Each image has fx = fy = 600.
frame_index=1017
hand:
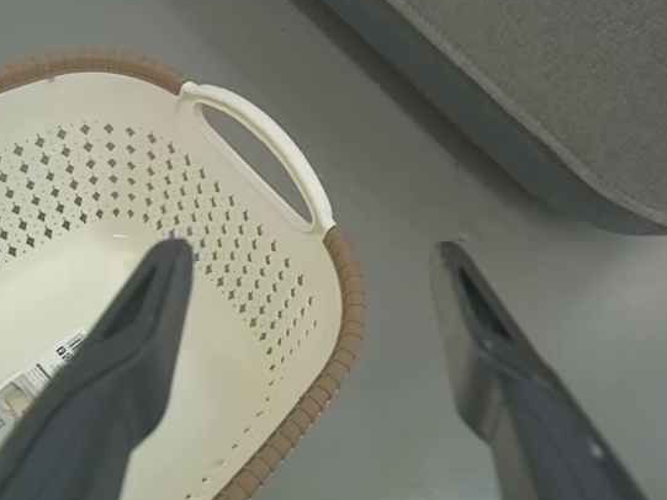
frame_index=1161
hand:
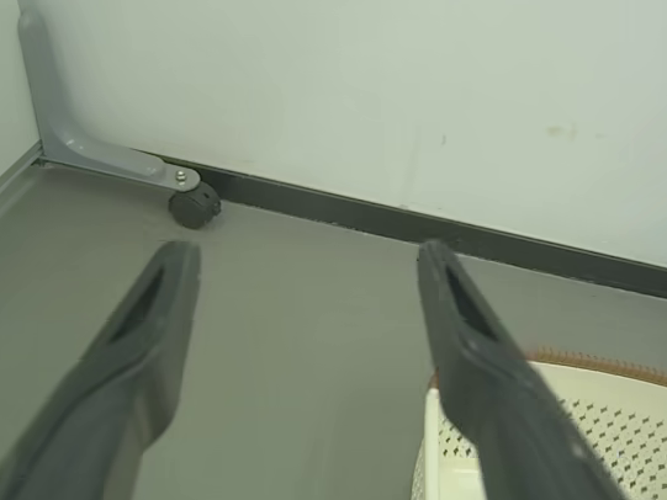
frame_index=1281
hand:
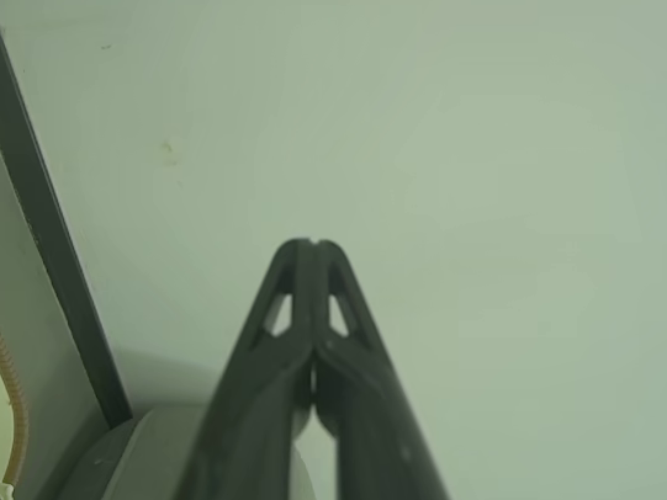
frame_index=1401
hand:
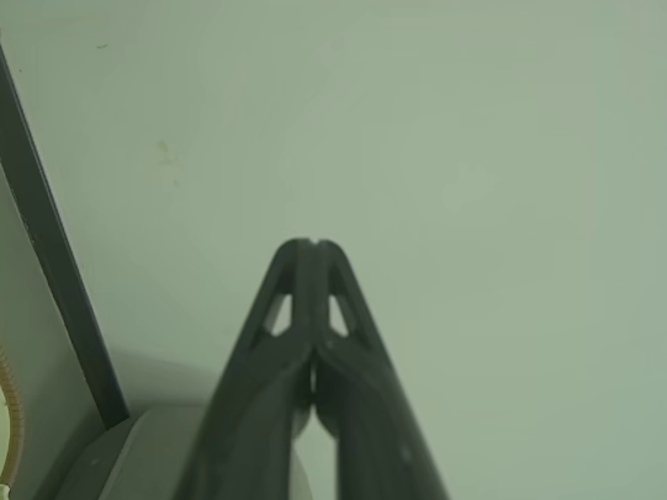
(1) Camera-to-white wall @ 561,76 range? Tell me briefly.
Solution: About 62.0 centimetres.
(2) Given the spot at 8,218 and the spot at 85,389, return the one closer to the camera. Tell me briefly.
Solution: The nearer one is the spot at 8,218.
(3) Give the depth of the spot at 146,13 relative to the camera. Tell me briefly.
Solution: The depth is 60.9 centimetres.
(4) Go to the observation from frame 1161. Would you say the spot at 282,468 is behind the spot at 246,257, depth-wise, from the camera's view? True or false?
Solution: false
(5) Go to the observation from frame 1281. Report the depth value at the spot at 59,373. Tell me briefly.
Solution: I'd say 68.0 centimetres.
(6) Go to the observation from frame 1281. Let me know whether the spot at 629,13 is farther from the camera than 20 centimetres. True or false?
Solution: true
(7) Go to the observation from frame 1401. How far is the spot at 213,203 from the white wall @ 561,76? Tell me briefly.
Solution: Estimated: 40.5 centimetres.
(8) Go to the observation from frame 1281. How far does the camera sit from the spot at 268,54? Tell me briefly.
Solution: That's 54.9 centimetres.
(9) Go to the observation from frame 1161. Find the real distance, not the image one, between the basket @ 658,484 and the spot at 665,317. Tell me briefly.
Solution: Somewhere around 28.5 centimetres.
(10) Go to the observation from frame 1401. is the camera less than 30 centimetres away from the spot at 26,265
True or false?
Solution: false
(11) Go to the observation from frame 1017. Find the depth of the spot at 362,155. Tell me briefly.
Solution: Somewhere near 53.3 centimetres.
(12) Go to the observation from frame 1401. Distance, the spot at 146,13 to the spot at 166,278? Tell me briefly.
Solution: Roughly 32.4 centimetres.
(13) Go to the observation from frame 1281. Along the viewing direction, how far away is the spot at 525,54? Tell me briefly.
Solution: Its depth is about 51.8 centimetres.
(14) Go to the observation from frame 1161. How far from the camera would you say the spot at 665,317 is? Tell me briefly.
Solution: Roughly 79.6 centimetres.
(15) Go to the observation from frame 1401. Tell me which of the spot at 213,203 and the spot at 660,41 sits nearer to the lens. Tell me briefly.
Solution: The spot at 660,41, by the look of it.
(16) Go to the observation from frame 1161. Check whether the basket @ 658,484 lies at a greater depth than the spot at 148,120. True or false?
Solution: false
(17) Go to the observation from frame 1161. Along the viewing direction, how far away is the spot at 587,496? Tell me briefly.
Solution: It's about 7.6 centimetres away.
